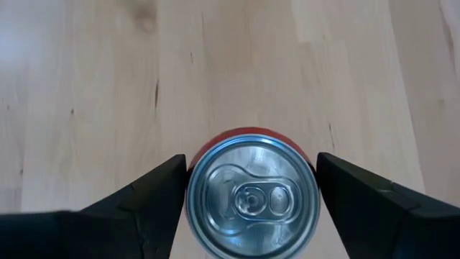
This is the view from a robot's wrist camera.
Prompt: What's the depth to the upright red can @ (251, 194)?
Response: 94 mm

